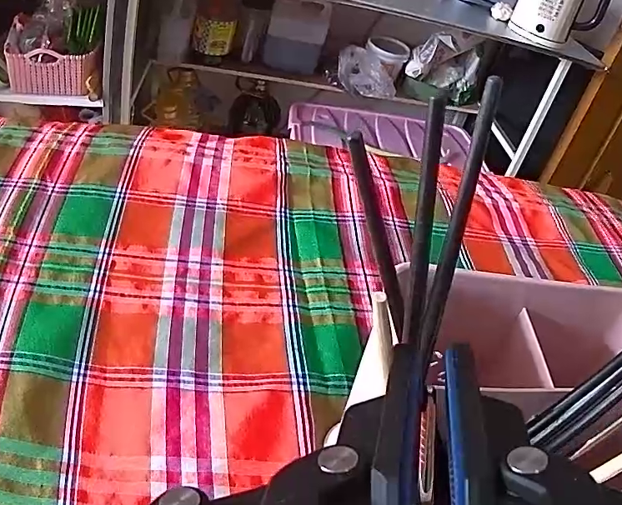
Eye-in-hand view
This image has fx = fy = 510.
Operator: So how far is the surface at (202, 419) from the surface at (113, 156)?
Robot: I get 25.9 centimeters.
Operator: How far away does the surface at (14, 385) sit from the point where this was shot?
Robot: It's 26.6 centimeters away.
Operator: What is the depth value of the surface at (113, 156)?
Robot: Depth: 43.2 centimeters.
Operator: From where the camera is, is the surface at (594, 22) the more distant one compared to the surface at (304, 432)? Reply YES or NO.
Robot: YES.
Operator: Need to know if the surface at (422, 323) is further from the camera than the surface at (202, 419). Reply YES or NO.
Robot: NO.
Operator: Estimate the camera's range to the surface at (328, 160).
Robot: About 49.6 centimeters from the camera.
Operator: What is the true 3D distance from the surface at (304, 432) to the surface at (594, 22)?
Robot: Looks like 115.2 centimeters.
